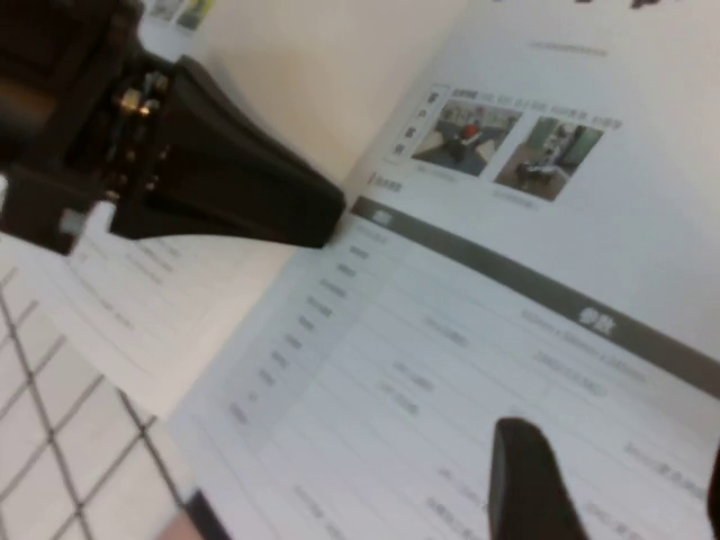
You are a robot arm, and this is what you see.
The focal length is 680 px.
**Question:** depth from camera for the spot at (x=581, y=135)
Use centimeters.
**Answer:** 21.6 cm

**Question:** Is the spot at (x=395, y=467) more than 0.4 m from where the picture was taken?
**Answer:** No

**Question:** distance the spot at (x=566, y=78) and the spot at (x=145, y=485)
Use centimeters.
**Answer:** 21.9 cm

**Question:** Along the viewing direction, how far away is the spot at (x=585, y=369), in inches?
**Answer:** 7.2 in

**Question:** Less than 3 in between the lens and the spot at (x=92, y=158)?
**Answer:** No

